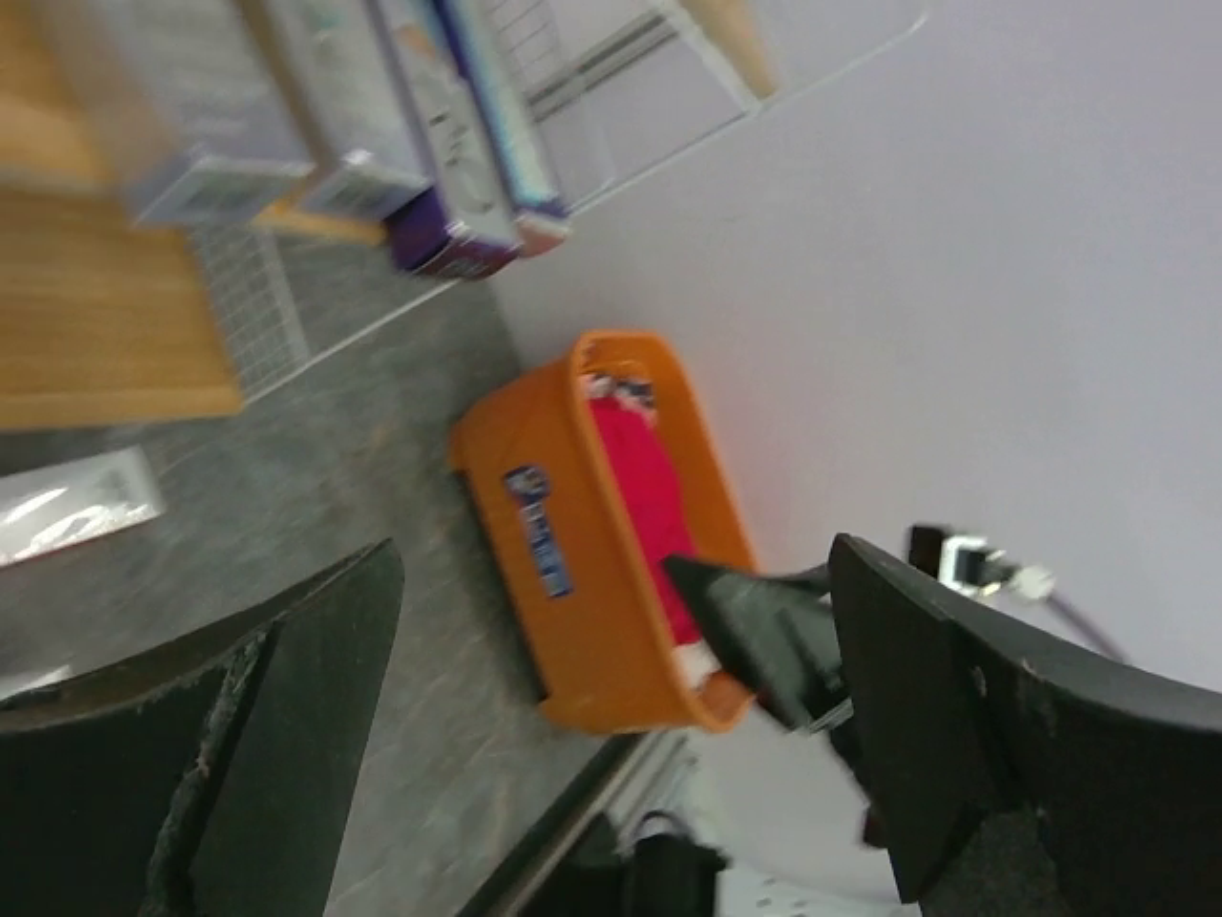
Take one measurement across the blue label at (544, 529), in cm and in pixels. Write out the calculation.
Real size ≈ 11.9 cm
Opposite edges: (521, 466), (568, 593)
Size in the image = √((568 − 521)² + (593 − 466)²) = 135 px
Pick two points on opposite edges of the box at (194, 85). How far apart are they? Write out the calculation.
Real size ≈ 5.4 cm
Opposite edges: (97, 131), (257, 57)
Size in the image = √((257 − 97)² + (131 − 57)²) = 176 px
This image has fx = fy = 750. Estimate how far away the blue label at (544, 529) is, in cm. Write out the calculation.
Distance from the camera = focal length × real size ÷ size in the image = 750 × 11.9 ÷ 135 = 66.1 cm
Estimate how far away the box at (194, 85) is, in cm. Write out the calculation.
Distance from the camera = focal length × real size ÷ size in the image = 750 × 5.4 ÷ 176 = 23.0 cm
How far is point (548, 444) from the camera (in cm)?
64.0
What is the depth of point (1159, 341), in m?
0.670
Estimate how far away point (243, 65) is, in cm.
23.6
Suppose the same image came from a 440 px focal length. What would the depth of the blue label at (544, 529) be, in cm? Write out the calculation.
Distance from the camera = focal length × real size ÷ size in the image = 440 × 11.9 ÷ 135 = 38.8 cm
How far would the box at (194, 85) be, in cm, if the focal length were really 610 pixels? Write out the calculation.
Distance from the camera = focal length × real size ÷ size in the image = 610 × 5.4 ÷ 176 = 18.7 cm
